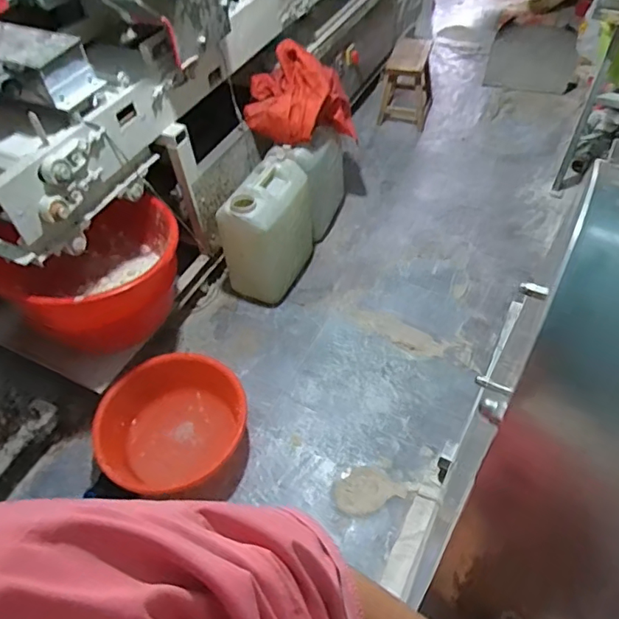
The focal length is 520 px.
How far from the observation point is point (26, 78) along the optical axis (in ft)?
4.064

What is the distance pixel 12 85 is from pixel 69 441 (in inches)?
37.43

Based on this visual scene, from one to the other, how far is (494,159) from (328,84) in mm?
884

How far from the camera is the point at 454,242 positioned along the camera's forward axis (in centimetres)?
191.1

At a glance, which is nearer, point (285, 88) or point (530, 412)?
point (530, 412)

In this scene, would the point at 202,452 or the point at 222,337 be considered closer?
the point at 202,452

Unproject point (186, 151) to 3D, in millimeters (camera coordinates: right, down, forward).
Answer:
(-357, -457, 1516)

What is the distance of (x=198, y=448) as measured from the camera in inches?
61.00

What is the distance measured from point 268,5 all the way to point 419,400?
52.07 inches

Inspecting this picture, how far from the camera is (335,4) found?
83.18 inches

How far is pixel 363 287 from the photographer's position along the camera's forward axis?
5.948 ft

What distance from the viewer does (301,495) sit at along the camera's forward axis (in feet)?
4.612

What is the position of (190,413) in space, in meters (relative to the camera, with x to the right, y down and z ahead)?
(-0.349, 0.304, 1.536)

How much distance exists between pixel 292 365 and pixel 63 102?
95.3 centimetres

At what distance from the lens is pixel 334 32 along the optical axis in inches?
85.30

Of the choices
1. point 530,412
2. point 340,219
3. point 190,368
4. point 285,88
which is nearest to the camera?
point 530,412

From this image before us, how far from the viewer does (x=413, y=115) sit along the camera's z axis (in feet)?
7.845

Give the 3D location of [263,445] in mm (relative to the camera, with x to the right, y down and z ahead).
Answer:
(-130, 385, 1482)

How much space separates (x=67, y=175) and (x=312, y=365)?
0.873 metres

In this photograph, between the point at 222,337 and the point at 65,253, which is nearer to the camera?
the point at 65,253

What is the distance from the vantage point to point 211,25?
1409 mm

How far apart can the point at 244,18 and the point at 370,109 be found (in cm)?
91.8

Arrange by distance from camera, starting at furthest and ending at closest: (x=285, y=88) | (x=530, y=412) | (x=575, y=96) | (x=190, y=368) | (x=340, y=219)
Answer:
(x=575, y=96) > (x=340, y=219) > (x=285, y=88) > (x=190, y=368) > (x=530, y=412)
